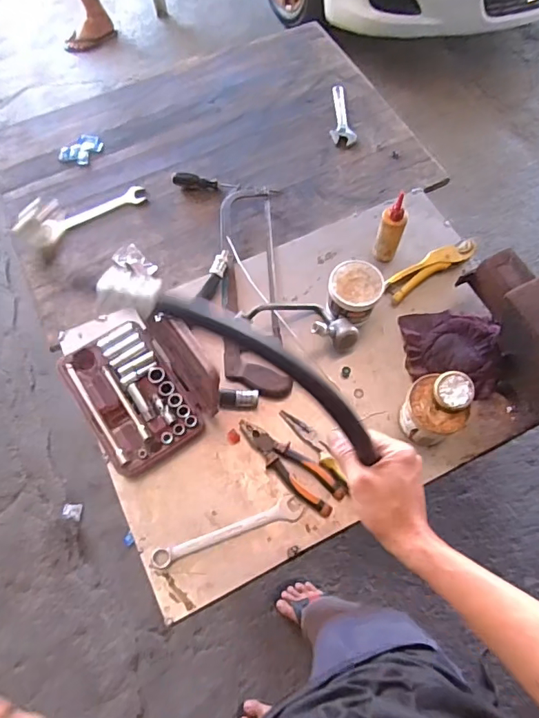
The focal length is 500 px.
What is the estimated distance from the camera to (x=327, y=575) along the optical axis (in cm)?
144.4

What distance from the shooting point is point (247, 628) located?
141.3 centimetres

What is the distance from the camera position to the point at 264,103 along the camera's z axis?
1178 mm

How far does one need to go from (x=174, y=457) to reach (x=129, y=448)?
73 mm

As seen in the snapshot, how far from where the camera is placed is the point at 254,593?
1437 millimetres

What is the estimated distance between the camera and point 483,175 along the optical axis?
6.612 ft

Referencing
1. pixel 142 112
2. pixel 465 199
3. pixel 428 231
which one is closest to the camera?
pixel 428 231

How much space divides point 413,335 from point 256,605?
980 mm

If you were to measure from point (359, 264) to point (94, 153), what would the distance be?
27.06 inches

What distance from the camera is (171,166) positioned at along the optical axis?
1.090 m

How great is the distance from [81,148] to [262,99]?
1.435ft

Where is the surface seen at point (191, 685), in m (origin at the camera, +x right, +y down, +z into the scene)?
(-0.212, 0.892, 1.353)

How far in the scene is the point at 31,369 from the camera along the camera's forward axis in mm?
1724

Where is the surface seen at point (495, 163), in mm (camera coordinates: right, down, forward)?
(907, -783, 1983)

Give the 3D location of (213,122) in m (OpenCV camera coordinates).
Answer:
(-0.130, -0.547, 1.148)

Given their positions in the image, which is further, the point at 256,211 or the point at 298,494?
the point at 256,211

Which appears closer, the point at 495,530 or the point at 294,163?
the point at 294,163

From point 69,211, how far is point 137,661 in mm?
1192

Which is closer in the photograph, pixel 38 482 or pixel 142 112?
pixel 142 112

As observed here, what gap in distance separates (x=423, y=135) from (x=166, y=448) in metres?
1.972

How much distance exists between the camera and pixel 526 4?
2063 millimetres

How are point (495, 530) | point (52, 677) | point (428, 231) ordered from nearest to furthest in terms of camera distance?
point (428, 231), point (52, 677), point (495, 530)

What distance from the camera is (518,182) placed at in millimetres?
2014
